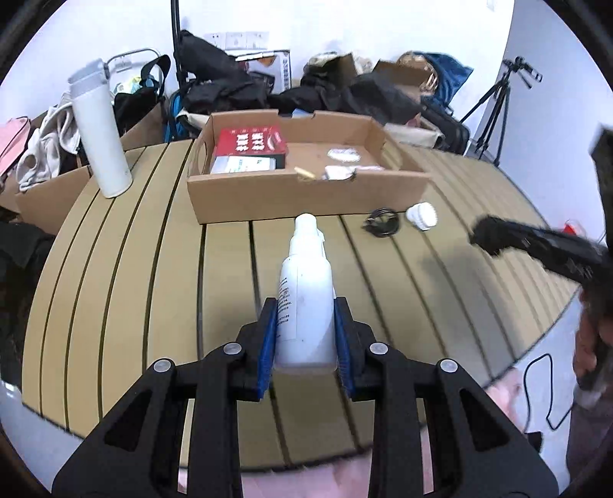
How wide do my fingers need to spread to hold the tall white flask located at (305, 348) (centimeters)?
about 2.7 cm
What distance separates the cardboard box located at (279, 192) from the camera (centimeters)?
about 25.6 cm
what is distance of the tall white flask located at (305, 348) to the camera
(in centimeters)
about 9.2 cm
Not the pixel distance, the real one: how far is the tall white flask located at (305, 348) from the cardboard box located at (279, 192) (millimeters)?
about 194 mm
